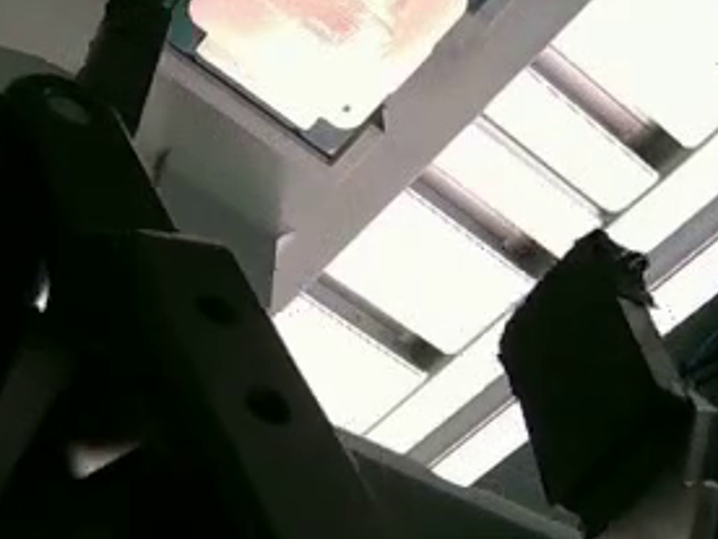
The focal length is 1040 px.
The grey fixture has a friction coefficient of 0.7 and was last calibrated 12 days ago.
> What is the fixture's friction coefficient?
0.7
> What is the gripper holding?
Nothing that can be seen
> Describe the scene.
Dark gripper parts fill the left side and lower right of a tilted, high-contrast view. A shiny, notched plate with green edges sits in a grey fixture at the top. Behind them is an overexposed white surface crossed by darker slots.
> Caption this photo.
Dark gripper parts frame a grey fixture and a brightly lit, slatted surface.
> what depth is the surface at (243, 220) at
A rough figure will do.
237 mm
